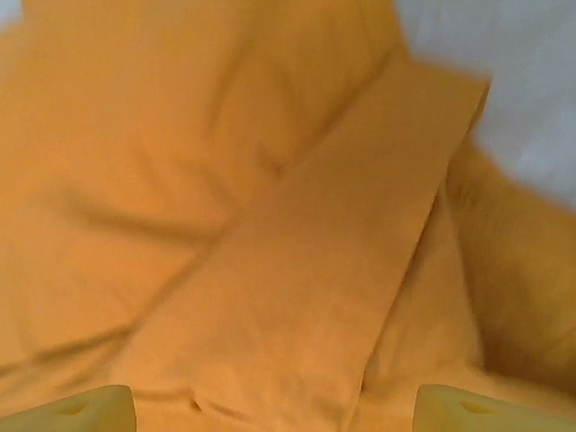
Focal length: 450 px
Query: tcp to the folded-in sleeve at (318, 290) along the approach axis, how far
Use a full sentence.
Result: The axial distance from the jaws to the folded-in sleeve at (318, 290) is 95 mm.
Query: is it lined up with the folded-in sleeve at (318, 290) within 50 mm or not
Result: Yes
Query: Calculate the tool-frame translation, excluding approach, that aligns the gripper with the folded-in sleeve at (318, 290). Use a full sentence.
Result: The alignment correction needed for the folded-in sleeve at (318, 290) in the gripper's own frame is 20 mm to the right and 32 mm down.
